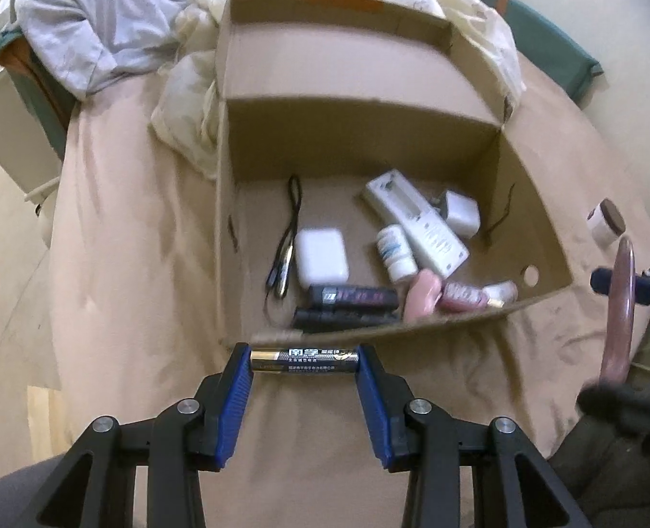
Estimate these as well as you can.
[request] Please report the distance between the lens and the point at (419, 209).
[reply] 28.8 cm.
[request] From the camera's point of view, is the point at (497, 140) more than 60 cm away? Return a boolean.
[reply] False
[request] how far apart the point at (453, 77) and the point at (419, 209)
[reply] 17.4 cm.
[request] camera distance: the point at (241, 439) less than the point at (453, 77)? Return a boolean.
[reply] True
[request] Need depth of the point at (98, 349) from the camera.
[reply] 19.8 cm.
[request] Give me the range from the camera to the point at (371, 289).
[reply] 24.9 cm.
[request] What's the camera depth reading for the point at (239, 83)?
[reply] 20.4 cm.
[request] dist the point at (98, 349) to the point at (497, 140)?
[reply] 45.0 cm.
